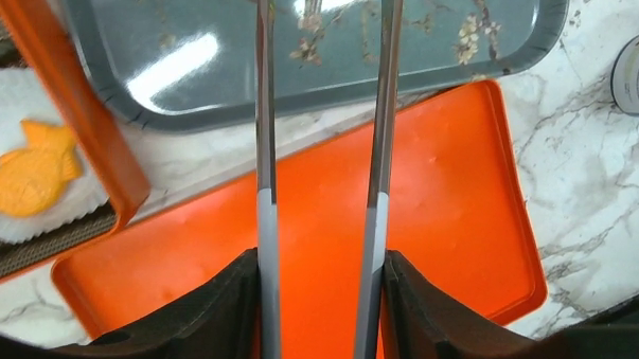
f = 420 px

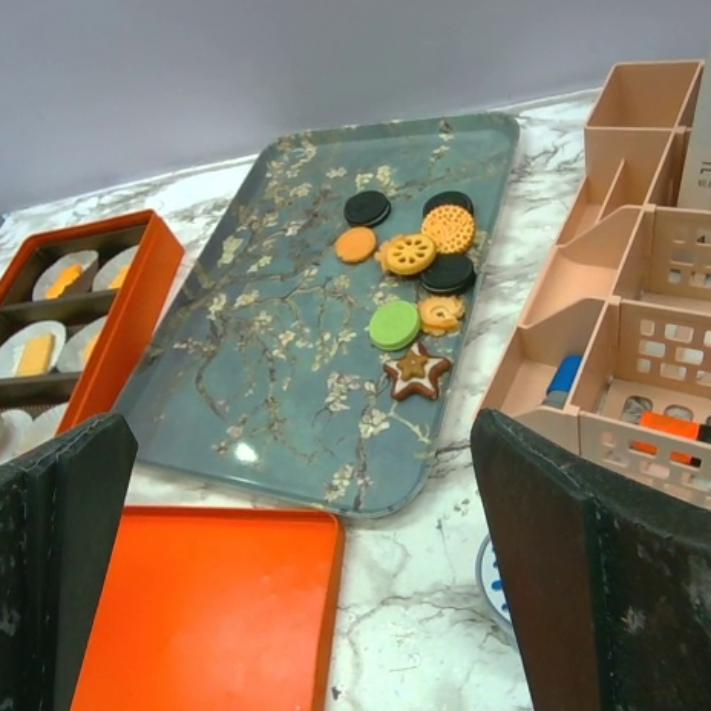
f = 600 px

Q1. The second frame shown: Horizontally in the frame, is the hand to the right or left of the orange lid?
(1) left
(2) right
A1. (2) right

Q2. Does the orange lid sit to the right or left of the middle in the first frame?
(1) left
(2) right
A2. (2) right

